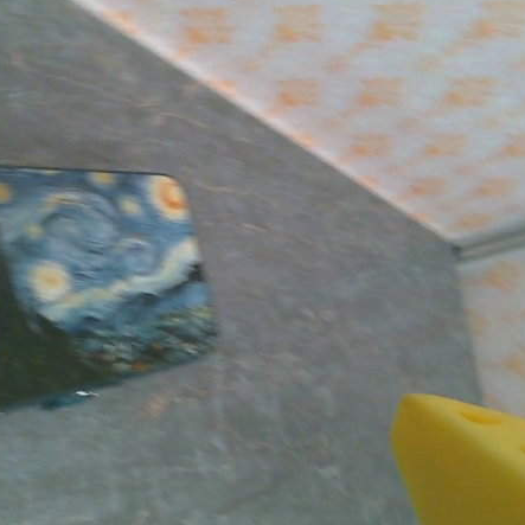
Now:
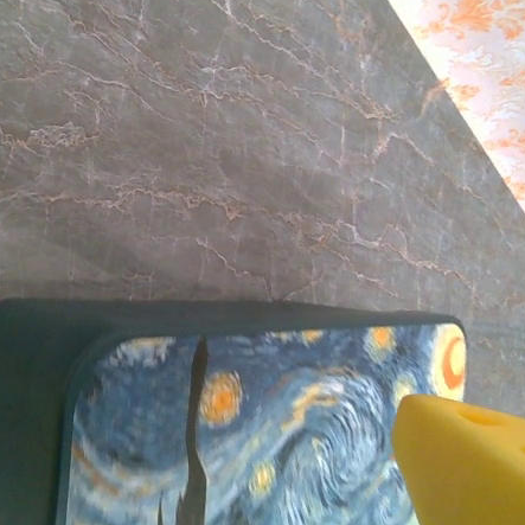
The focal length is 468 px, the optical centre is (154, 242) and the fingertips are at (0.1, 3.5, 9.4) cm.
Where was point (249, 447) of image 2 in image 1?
[21, 215]
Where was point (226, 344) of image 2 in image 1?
out of view
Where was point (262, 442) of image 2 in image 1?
[29, 214]
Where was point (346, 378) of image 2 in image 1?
[79, 193]
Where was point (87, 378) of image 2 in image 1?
out of view
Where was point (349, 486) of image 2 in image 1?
[98, 245]
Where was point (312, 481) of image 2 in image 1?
[70, 238]
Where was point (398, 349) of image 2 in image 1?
[119, 184]
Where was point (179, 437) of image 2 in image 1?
out of view
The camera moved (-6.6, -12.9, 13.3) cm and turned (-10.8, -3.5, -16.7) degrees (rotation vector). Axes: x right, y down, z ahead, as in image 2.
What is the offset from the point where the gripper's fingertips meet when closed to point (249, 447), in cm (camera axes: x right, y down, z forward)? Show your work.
Match in image 1: (21, 215)
Lens distortion: small
Without the rotation = (21, 215) rotated by (10.8, 3.5, 16.7) degrees = (73, 92)
Shift in y = 92 - 447 = -355 px
Pixels from centre = 92 - 242 = -150 px
Depth = (focal length * move down - pixels from centre * move ahead) / shift = (468 * (-12.9) - (-150) * 13.3) / (-355) = (-6037.2 - (-1995)) / (-355) = -4042.2 / (-355) = 11.4 cm
Right of the camera = (x - centre x) * depth / focal length = (249 - 154) * 11.4 / 468 = 2.3 cm
Down from the camera = (y - centre y) * depth / focal length = (447 - 242) * 11.4 / 468 = 5.0 cm
Offset = (right, down, depth) - fingertips = (2.3, 5.0, 11.4) - (0.1, 3.5, 9.4) = (2.2, 1.5, 2.0) cm
Between the fingers? no
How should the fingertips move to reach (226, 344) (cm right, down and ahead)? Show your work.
Match in image 1: out of view, so can't triangulate
Estimated depth ~ 10.9 cm
Right of the camera = (x - centre x) * depth / focal length = (226 - 154) * 10.9 / 468 = 1.7 cm
Down from the camera = (y - centre y) * depth / focal length = (344 - 242) * 10.9 / 468 = 2.4 cm
Offset = (right, down, depth) - fingertips = (1.7, 2.4, 10.9) - (0.1, 3.5, 9.4) = (1.6, -1.1, 1.5) cm
Between the fingers? no
